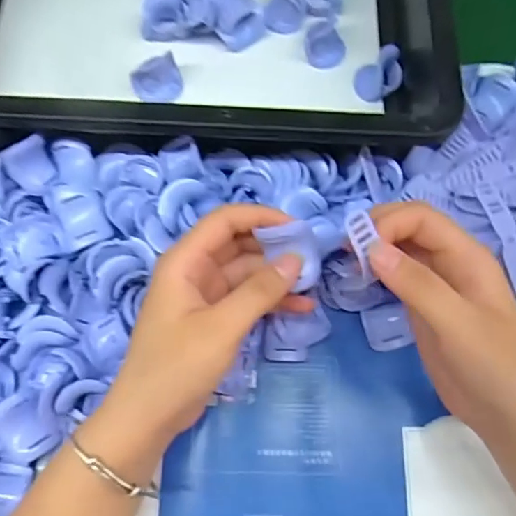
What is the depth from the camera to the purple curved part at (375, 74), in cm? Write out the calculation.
Edge pixels: (355, 92), (400, 51)
True size across the line of sight ≈ 4.6 cm
Size in the image = sqrt((400 - 355)^2 + (92 - 51)^2) = 61 px
Focal length ≈ 500 px
Depth = focal length * true size / size in the image = 500 * 4.6 / 61 = 37.7 cm
